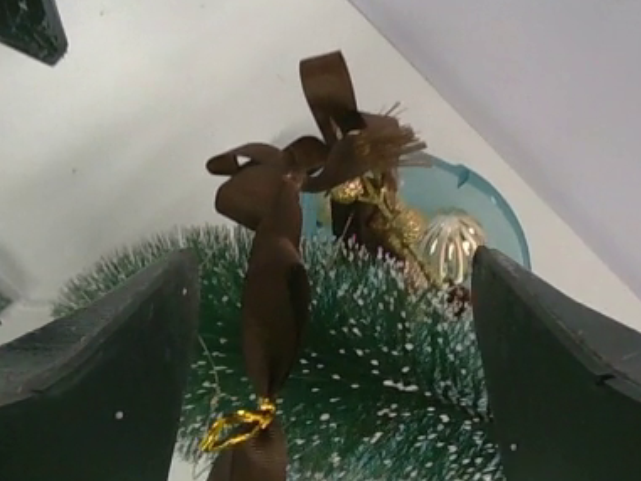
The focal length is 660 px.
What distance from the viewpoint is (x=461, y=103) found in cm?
81.6

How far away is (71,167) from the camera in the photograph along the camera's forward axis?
1.705ft

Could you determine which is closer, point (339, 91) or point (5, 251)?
point (339, 91)

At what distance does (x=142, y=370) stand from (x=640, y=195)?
0.785 meters

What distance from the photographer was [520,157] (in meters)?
0.823

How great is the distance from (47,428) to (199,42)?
0.603 meters

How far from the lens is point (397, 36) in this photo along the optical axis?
31.56 inches

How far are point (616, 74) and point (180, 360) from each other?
2.262 feet

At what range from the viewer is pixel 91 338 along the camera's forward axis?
0.309 feet

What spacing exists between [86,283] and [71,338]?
1.342 ft

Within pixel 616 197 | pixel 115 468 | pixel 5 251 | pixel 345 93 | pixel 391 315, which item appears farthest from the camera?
pixel 616 197

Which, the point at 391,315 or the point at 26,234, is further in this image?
the point at 26,234

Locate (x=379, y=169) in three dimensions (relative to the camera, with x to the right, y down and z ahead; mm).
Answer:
(24, -29, 266)

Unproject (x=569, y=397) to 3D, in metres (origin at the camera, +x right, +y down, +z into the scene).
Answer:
(0.032, 0.020, 0.086)

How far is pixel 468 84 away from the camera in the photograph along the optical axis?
0.796 m

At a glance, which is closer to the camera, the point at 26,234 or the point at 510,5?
the point at 26,234

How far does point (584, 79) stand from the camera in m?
0.716

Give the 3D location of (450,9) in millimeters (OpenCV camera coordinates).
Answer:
(151, -269, 743)

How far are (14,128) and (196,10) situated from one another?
0.752 ft

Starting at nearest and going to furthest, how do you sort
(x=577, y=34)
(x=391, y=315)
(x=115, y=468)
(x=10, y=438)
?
(x=10, y=438) → (x=115, y=468) → (x=391, y=315) → (x=577, y=34)

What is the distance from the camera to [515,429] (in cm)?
11.4

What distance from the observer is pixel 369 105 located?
728mm

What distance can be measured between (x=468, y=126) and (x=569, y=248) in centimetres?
20.0
